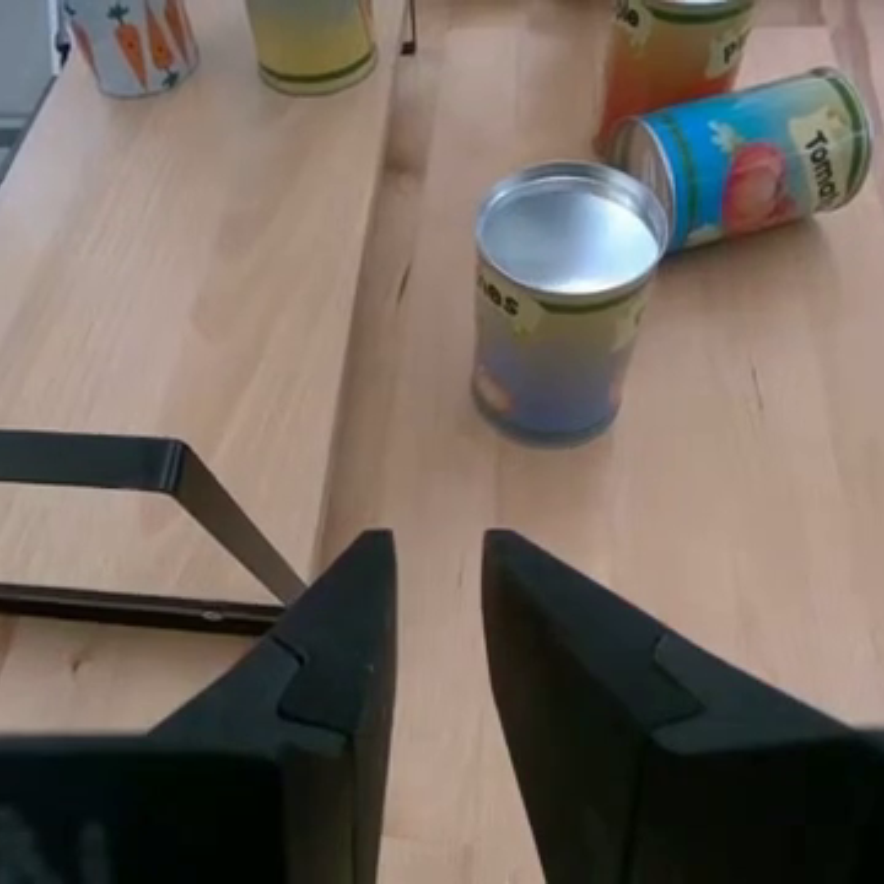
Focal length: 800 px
range to the blue-labelled can near (x=745, y=160) from gripper tips ... 320 millimeters
L/R of the upright silver-topped can near (x=566, y=300) w.r.t. gripper ... Right
depth reading for the upright silver-topped can near (x=566, y=300) ... 270 millimeters
the upright silver-topped can near (x=566, y=300) offset above or below gripper aim (wrist camera) ... Up by 6 millimeters
